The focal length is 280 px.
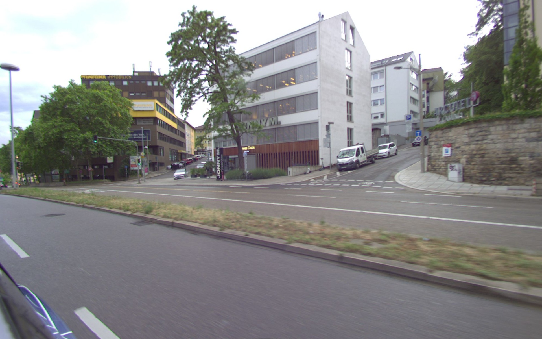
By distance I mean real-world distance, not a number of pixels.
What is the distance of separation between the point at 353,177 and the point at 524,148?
1019 centimetres

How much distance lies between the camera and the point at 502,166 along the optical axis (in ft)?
50.7

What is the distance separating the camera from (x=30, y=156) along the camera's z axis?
63.2 meters

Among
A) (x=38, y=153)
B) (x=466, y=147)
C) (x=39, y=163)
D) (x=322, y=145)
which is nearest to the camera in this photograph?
(x=466, y=147)

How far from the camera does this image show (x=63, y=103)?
155 ft

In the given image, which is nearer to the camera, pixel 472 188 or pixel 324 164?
pixel 472 188

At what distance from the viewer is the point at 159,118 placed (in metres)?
71.0

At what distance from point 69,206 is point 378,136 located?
42.7 meters

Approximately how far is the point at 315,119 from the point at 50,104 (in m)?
46.2

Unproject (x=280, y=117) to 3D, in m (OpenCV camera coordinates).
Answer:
(1.74, -6.22, 35.32)

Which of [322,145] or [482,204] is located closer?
[482,204]

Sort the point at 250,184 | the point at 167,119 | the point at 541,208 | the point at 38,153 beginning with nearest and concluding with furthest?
1. the point at 541,208
2. the point at 250,184
3. the point at 38,153
4. the point at 167,119

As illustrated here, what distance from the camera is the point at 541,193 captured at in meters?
11.6

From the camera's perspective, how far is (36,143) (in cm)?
4806

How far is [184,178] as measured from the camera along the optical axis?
40.6 m

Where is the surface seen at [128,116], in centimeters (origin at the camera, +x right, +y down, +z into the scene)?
(-2711, -986, 5504)

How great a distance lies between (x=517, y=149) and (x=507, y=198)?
4920 mm

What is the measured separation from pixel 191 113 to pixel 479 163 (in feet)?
96.7

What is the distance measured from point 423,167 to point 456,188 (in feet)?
19.6

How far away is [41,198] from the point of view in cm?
1762

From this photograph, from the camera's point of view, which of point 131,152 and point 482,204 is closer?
point 482,204

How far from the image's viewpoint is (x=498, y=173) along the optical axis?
51.1 feet

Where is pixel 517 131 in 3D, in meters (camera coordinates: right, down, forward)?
(13.41, -1.92, 15.08)
